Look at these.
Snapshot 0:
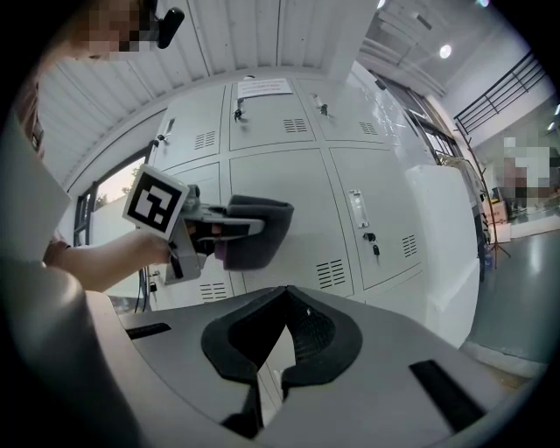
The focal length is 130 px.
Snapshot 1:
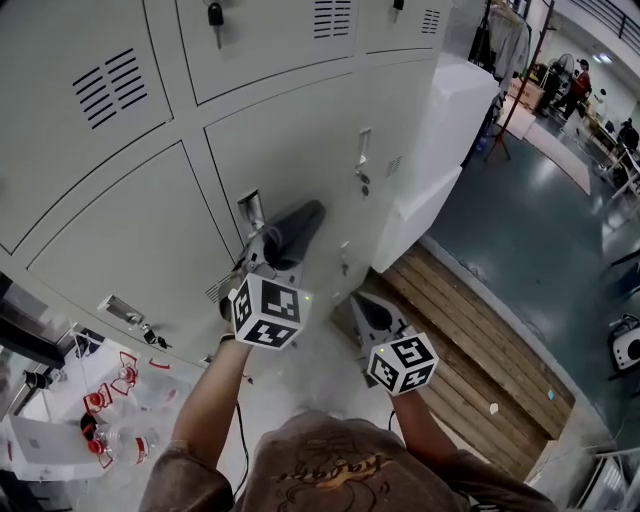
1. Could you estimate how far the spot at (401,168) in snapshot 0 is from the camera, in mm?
Somewhere near 371 millimeters.
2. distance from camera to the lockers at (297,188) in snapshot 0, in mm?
I'd estimate 329 millimeters.
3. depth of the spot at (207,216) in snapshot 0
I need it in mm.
The spot at (207,216) in snapshot 0 sits about 154 millimeters away.
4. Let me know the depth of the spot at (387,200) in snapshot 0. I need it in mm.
Roughly 342 millimeters.
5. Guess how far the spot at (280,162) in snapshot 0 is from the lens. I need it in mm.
The spot at (280,162) in snapshot 0 sits about 338 millimeters away.
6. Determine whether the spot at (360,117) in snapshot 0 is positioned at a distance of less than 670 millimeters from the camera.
Yep.
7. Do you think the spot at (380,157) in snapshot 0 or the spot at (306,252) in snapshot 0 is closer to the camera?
Going with the spot at (306,252) in snapshot 0.
